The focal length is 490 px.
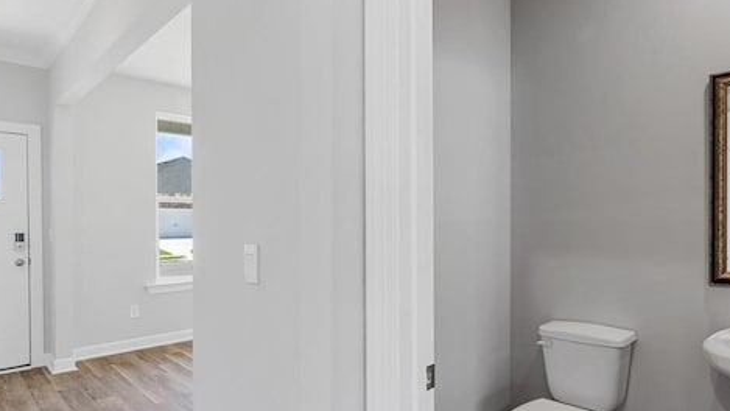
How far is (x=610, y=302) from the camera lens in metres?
2.14

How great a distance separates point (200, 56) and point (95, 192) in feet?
11.4

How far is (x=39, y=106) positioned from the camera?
4.29m

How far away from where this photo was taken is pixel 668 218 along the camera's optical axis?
1983mm

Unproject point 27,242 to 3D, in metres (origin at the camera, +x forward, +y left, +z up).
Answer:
(4.22, 2.75, -0.31)

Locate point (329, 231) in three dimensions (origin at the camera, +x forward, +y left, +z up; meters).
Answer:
(1.07, 0.08, -0.06)

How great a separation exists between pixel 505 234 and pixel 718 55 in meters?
1.21

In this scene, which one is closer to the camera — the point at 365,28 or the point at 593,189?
the point at 365,28

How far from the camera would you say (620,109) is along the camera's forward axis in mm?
2147

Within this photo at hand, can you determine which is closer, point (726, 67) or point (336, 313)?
point (336, 313)

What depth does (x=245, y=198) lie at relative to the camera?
1371 millimetres

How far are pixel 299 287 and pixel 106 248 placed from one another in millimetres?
4070

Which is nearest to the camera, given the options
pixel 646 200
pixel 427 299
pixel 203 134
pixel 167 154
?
pixel 427 299

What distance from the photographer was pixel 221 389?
1.48 metres

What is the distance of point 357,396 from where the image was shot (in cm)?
104

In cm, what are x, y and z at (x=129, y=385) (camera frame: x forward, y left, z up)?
(368, 172, -133)

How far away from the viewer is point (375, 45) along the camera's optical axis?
1.02 metres

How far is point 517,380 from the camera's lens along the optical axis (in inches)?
97.6

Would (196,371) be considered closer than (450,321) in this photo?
Yes

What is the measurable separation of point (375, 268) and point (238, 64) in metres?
0.76

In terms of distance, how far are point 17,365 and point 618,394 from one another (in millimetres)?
4513

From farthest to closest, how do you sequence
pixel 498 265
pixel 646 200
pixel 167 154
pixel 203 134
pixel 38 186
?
pixel 167 154
pixel 38 186
pixel 498 265
pixel 646 200
pixel 203 134

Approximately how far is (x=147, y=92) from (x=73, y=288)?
1.90m
